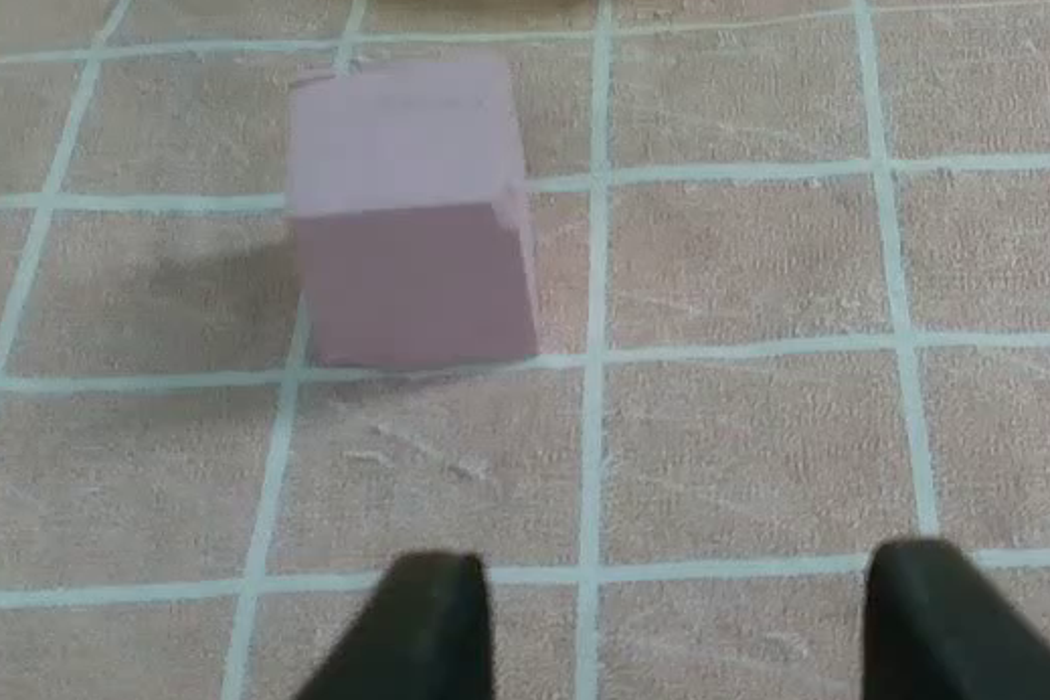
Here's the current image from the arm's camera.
Wider than 5 centimeters? I mean the pink cube. Yes or no? Answer: no
distance from camera to the pink cube? In centimetres, please. Use a full sentence. Answer: The pink cube sits 26.6 centimeters from the camera.
